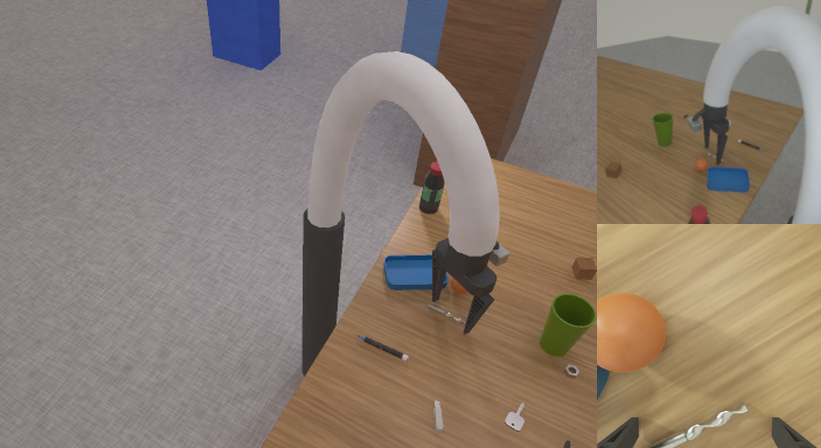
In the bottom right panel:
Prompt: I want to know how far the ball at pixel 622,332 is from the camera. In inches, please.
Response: That's 3.5 inches.

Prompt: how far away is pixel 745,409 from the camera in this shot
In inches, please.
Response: Looks like 5.0 inches.

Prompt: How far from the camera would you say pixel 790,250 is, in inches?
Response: The camera is 5.0 inches from pixel 790,250.

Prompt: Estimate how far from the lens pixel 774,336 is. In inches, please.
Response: Close to 5.1 inches.

